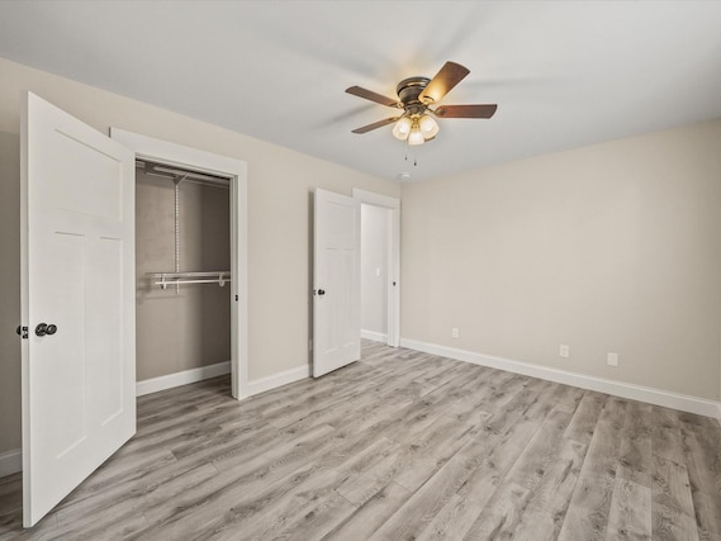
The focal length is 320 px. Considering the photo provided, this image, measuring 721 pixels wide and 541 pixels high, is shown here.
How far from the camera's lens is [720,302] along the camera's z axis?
267 centimetres

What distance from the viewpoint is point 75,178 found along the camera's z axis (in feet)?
6.11

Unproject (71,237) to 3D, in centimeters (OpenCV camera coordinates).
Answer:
(-163, -19, 183)

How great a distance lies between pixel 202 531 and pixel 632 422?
10.4ft

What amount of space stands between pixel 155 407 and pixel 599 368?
14.0ft

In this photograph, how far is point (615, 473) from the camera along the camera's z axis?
6.57 feet

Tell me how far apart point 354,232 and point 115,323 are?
2.60m

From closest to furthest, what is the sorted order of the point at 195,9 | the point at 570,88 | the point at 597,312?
the point at 195,9
the point at 570,88
the point at 597,312

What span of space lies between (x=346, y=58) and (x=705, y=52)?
2033 millimetres

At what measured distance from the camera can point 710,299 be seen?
2.72 m

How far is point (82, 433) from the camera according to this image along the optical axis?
6.20 ft

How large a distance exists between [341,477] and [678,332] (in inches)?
124

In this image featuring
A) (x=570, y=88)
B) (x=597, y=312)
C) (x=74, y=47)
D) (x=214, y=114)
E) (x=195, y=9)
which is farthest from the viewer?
(x=597, y=312)

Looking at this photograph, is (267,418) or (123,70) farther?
(267,418)

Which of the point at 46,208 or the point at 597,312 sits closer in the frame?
the point at 46,208

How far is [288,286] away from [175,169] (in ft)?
5.22

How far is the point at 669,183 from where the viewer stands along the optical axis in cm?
288

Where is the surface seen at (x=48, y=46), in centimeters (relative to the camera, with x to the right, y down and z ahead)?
(-177, -127, 184)

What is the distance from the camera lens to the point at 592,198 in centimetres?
327

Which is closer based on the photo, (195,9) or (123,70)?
(195,9)

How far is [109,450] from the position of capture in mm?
2100

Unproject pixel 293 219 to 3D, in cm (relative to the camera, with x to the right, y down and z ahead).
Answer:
(-73, -55, 352)

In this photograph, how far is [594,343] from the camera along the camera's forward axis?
3.28 m
